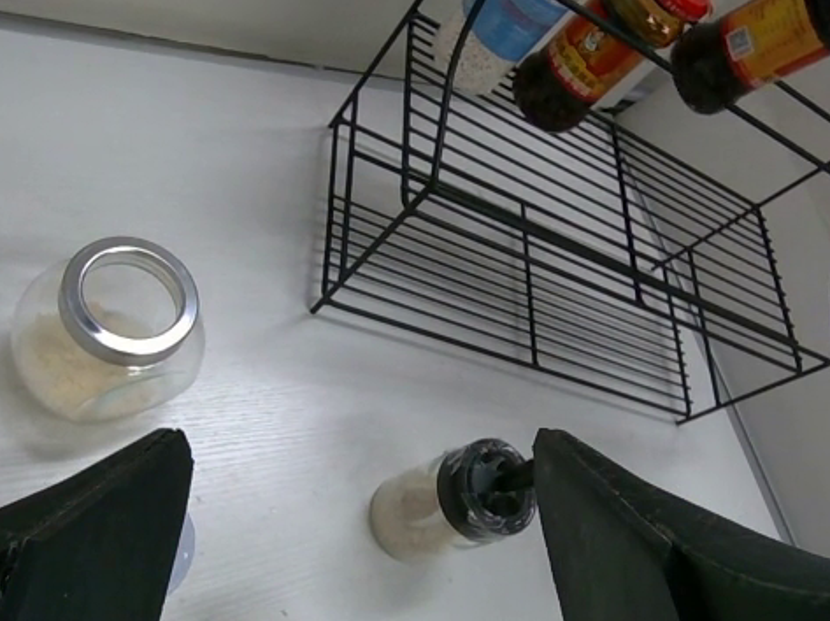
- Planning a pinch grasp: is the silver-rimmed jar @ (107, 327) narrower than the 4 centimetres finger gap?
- No.
